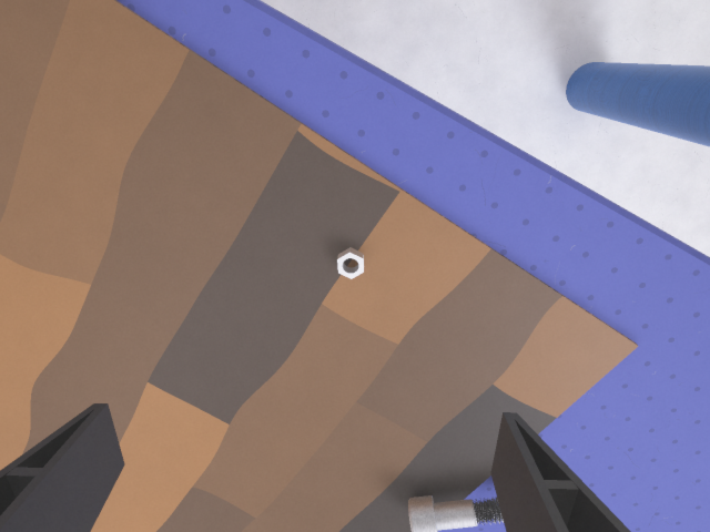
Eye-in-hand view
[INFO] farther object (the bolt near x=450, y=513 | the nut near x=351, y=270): The bolt.
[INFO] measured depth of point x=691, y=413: 0.200 m.
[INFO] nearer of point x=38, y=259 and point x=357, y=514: Point x=38, y=259.
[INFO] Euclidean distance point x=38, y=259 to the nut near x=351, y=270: 0.124 m.
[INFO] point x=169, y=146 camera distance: 0.158 m.
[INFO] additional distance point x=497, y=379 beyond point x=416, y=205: 0.031 m.
